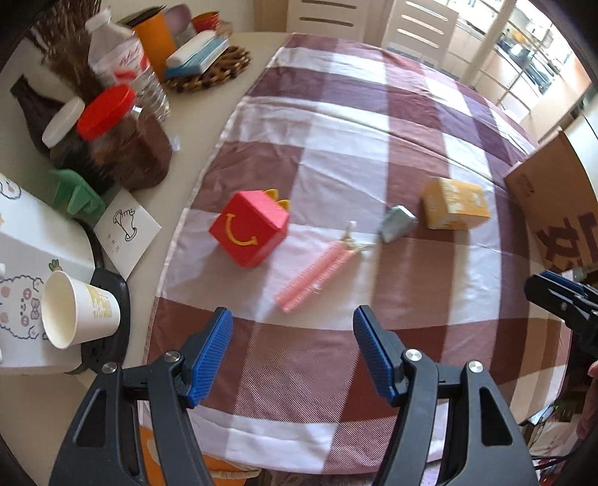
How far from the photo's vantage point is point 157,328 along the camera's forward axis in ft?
0.661

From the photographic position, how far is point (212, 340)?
8.9 cm

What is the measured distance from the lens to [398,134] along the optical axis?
0.915ft

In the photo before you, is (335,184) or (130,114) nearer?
(130,114)

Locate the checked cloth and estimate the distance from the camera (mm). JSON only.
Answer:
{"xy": [336, 157], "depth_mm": 261}

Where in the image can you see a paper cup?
(76, 315)

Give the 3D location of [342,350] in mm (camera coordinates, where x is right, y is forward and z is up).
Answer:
(48, 204, -97)

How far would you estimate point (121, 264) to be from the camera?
215 millimetres

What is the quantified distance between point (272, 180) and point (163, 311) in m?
0.185

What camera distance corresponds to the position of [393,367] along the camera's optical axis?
0.227 ft

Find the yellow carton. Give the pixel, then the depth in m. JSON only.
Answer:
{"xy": [453, 209], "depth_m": 0.200}

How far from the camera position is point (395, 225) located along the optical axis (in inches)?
8.41

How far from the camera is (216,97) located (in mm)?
290

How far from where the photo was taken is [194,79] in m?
0.282

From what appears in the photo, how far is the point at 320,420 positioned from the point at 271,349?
0.302 feet

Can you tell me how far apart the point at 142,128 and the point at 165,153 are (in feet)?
0.202

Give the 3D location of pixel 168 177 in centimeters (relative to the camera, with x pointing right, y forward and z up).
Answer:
(-15.7, 24.9, 9.1)

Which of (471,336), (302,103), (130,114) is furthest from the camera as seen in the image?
(302,103)

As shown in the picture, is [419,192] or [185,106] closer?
[419,192]
